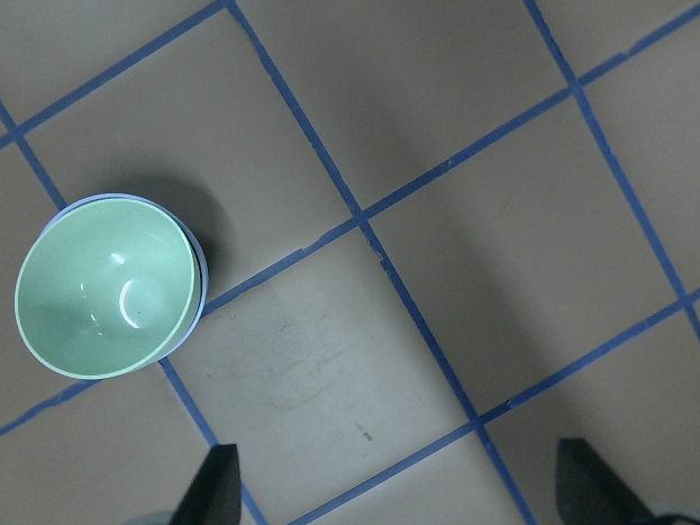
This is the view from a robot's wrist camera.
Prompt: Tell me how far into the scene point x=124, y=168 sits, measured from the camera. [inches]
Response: 19.6

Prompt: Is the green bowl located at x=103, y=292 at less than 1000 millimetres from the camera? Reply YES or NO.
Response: YES

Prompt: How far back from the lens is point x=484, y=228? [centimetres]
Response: 50.6

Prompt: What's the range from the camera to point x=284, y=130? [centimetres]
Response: 49.1

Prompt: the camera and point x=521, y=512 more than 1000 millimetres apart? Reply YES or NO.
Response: NO

